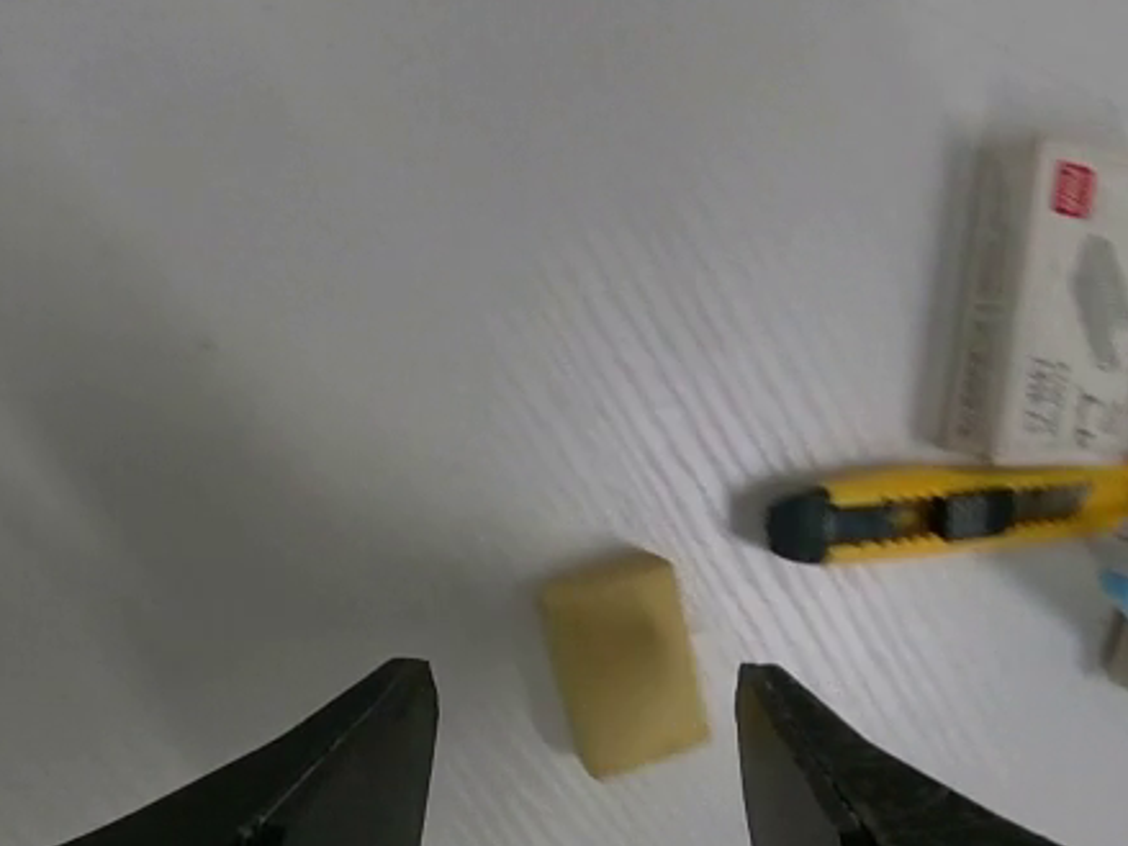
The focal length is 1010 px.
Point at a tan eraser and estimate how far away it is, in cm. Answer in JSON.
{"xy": [617, 633], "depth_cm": 16.2}
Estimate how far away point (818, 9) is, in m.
0.164
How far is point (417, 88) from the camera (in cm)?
14.6
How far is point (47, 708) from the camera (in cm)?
14.7
